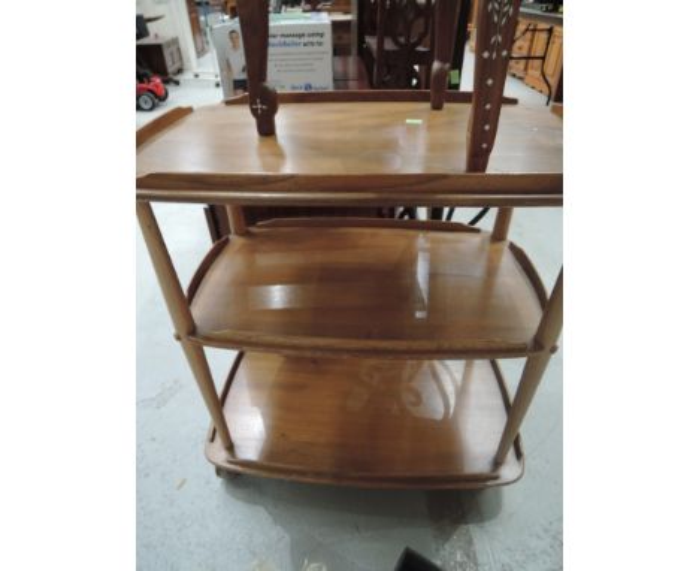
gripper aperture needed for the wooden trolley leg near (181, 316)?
About 3.8 centimetres
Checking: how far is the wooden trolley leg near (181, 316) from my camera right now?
About 88.1 centimetres
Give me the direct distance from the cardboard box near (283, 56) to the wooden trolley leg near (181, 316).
About 117.9 centimetres
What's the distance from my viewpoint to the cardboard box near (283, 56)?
About 164.9 centimetres
